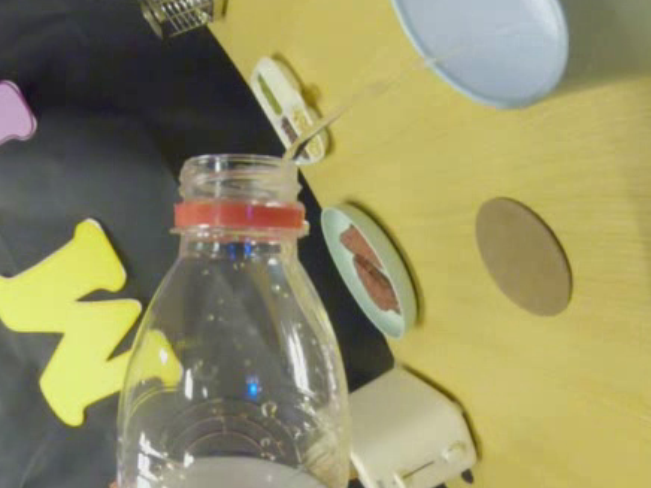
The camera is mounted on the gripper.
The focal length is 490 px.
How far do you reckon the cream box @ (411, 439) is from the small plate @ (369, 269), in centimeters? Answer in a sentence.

Measured point to point, the cream box @ (411, 439) and the small plate @ (369, 269) are 24.2 cm apart.

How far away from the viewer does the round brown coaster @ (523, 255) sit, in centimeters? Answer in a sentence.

The camera is separated from the round brown coaster @ (523, 255) by 35.3 cm.

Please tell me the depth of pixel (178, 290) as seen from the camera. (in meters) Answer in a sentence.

The distance from the camera to pixel (178, 290) is 0.100 m.

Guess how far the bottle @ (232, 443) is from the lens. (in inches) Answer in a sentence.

The bottle @ (232, 443) is at a depth of 3.5 in.

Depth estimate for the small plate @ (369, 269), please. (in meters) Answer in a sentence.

The small plate @ (369, 269) is at a depth of 0.600 m.

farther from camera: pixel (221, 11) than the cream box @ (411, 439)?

Yes

